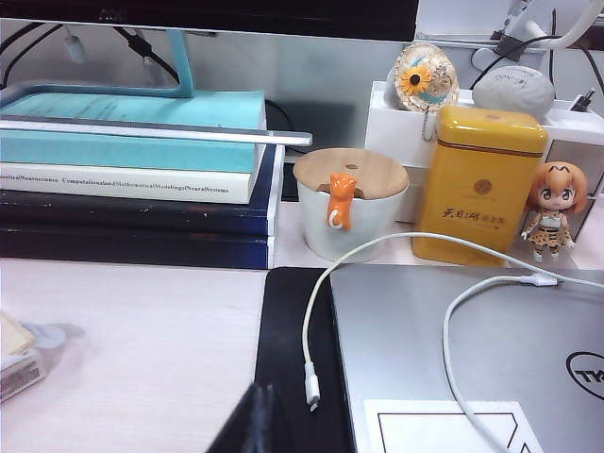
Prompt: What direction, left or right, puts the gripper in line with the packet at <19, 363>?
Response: left

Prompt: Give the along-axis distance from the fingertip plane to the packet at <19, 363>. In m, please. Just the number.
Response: 0.105

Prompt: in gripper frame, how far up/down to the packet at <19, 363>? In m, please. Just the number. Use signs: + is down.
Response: 0.117

